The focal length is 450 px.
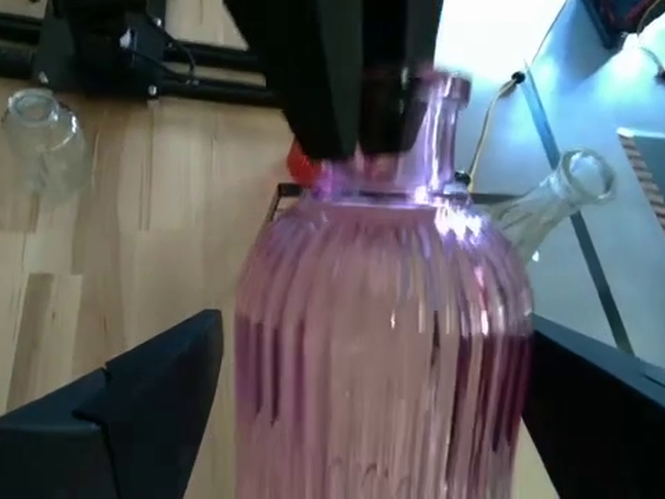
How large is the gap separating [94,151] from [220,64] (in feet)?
0.62

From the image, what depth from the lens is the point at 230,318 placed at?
0.43 metres

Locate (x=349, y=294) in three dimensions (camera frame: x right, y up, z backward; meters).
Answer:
(0.003, -0.007, -0.074)

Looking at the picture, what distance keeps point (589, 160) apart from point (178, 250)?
0.36m

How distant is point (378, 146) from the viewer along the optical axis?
0.08 m

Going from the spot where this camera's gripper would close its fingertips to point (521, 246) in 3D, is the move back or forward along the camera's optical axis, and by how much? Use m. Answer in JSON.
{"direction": "forward", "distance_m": 0.193}

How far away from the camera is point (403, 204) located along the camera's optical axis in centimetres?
8.1

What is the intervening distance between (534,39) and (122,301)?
8.534ft

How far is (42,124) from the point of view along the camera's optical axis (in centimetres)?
35.6

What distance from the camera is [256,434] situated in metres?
0.08

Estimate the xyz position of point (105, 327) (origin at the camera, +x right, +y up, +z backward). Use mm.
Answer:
(-202, -70, -393)

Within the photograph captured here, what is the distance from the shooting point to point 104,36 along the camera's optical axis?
1.453 ft

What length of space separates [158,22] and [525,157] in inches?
70.21

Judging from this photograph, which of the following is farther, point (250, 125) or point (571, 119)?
point (571, 119)

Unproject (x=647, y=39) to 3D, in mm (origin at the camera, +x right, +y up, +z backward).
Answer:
(1891, 1261, -2725)

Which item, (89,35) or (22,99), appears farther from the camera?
(89,35)

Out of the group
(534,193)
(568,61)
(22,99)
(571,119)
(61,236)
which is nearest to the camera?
(534,193)

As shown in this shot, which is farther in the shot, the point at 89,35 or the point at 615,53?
the point at 615,53

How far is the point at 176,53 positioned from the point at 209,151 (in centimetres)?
13.1

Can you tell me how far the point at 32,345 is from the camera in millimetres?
369

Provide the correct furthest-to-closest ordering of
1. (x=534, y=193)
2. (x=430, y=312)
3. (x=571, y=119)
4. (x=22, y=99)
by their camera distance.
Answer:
(x=571, y=119) > (x=22, y=99) > (x=534, y=193) > (x=430, y=312)

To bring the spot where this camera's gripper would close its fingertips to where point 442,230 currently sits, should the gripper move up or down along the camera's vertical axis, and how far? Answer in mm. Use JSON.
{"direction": "up", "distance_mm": 22}

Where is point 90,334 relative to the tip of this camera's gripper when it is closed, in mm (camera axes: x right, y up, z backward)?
(-220, -57, -278)

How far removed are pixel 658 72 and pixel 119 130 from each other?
3.14 meters

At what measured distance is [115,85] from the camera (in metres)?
0.48

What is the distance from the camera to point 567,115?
2.17m

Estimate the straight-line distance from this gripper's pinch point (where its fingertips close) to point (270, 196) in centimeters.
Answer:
40.9
